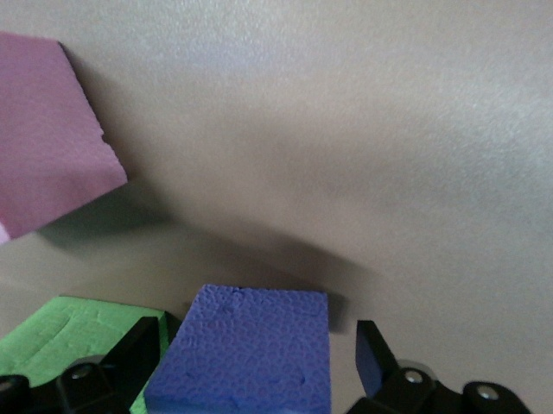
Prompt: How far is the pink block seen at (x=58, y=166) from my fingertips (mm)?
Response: 113mm, roughly.

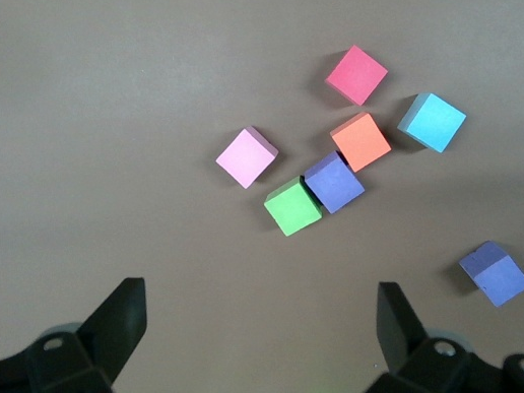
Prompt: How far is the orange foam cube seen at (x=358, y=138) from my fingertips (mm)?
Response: 403mm, roughly.

